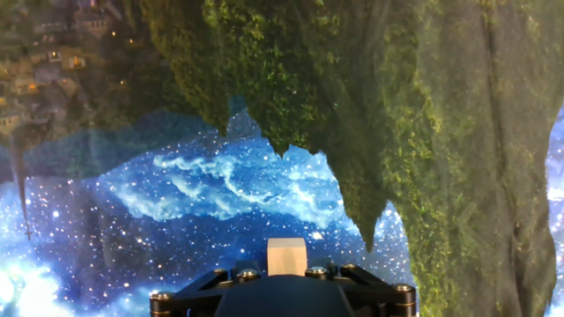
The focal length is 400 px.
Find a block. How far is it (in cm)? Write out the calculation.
Position in the image: (286, 255)
Endpoints: (267, 257), (307, 257)
Span in pixels = 307 - 267 = 40 px
Actual span: about 3.0 cm
Distance from the camera = focal length * actual span / span in pixels = 400 * 3.0 / 40 = 30.0 cm
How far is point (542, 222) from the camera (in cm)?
33.3
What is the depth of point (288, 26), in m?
0.32
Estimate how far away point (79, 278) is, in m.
0.33
